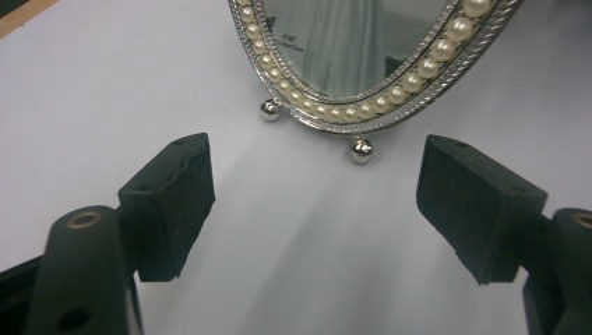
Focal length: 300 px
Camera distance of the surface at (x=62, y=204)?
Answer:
That's 6.4 in.
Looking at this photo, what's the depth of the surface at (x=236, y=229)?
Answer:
Close to 5.6 in.
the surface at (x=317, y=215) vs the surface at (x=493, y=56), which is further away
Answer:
The surface at (x=493, y=56) is the farther one.
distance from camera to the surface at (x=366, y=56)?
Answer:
About 5.1 in.
